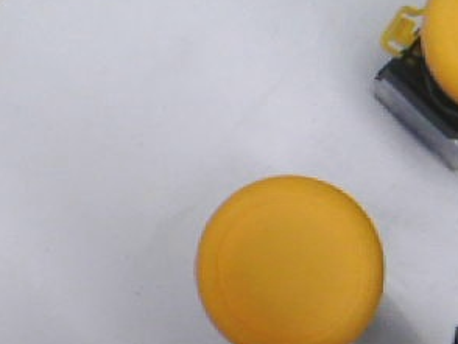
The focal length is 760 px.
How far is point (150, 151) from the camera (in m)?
0.235
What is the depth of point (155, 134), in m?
0.235
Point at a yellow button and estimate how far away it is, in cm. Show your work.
Pixel: (290, 251)
Endpoints: (197, 269), (382, 269)
Size in pixels = 382 - 197 = 185 px
True size ≈ 3.7 cm
Depth = focal length × true size / size in pixels = 760 × 3.7 / 185 = 15.2 cm
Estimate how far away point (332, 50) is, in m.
0.228
